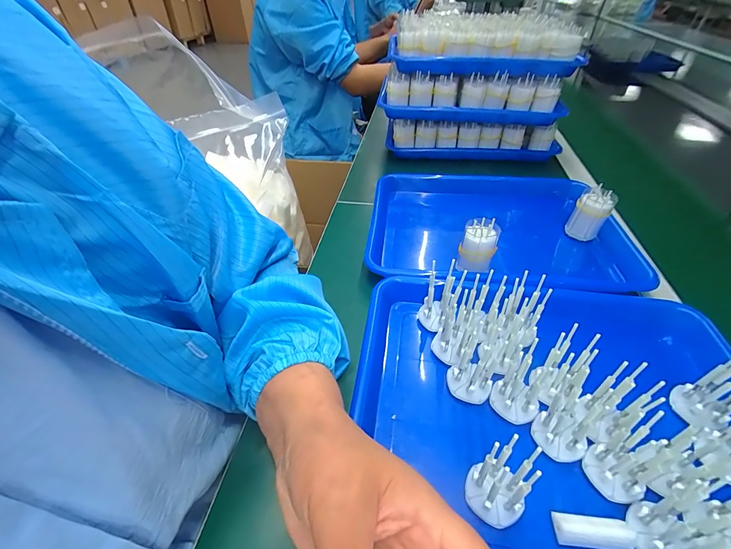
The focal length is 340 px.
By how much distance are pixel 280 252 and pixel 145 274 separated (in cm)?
14.2

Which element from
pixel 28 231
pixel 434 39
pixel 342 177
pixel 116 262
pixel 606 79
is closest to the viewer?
pixel 28 231

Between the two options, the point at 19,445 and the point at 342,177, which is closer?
the point at 19,445

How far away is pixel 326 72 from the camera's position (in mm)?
1012

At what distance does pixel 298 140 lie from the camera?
1.15 meters

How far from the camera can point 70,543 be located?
0.531 ft

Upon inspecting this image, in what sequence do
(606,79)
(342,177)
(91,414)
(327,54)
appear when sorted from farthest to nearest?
(606,79) > (327,54) > (342,177) > (91,414)

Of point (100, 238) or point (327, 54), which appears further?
point (327, 54)

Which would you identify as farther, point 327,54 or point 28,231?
point 327,54

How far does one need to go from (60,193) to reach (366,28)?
220.3 centimetres

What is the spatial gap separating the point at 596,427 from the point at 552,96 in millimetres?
539

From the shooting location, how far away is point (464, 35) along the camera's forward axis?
56.5cm

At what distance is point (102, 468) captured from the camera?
0.551ft

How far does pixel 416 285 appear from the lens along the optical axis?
38.2 centimetres

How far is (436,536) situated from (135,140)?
0.820 feet

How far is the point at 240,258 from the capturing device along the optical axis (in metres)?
0.30

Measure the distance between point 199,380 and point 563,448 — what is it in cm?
27.0

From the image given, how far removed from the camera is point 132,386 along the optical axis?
0.620ft

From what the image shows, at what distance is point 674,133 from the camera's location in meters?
1.38

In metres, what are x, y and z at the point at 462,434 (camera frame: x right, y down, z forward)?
(0.079, 0.131, 0.280)

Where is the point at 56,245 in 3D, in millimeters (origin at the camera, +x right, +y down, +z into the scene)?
(-139, -13, 154)

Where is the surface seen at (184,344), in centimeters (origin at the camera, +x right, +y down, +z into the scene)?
(-10.1, 3.9, 19.1)
